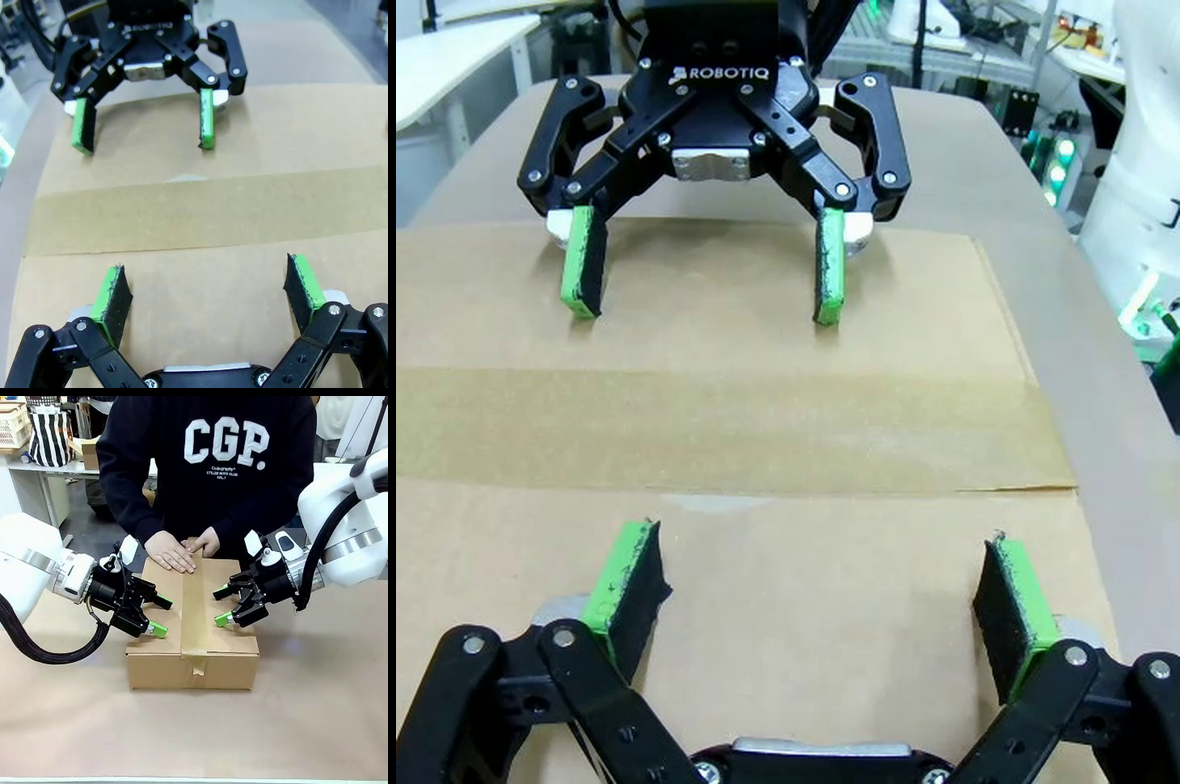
please estimate depth for the tape at (666, 432) Roughly 7.4 in from the viewpoint.
please estimate depth for the point at (468, 184) Roughly 19.2 in from the viewpoint.
please estimate depth for the point at (601, 180) Roughly 8.2 in from the viewpoint.
please estimate depth for the point at (689, 393) Roughly 7.8 in from the viewpoint.
please estimate depth for the point at (974, 518) Roughly 6.7 in from the viewpoint.
please estimate depth for the point at (1073, 55) Roughly 53.1 in from the viewpoint.
